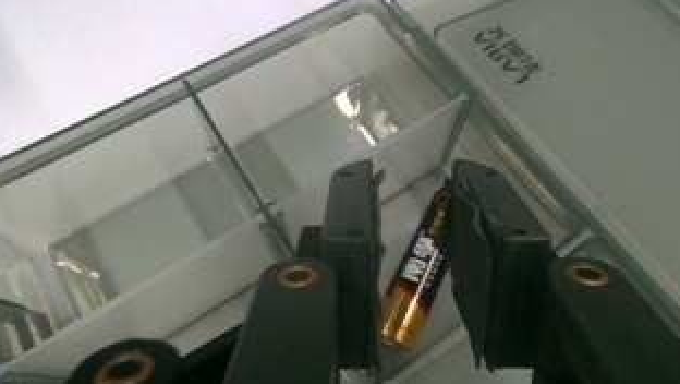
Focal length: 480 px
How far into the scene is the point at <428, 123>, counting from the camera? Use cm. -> Approx. 12.7 cm
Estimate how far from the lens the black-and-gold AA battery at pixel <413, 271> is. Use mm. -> Approx. 115 mm
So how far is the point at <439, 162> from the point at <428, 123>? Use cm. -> Approx. 3.7 cm
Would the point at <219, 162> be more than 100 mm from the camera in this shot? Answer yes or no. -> Yes
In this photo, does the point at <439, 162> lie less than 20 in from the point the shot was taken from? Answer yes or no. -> Yes
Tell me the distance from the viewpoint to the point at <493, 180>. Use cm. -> Approx. 9.2 cm
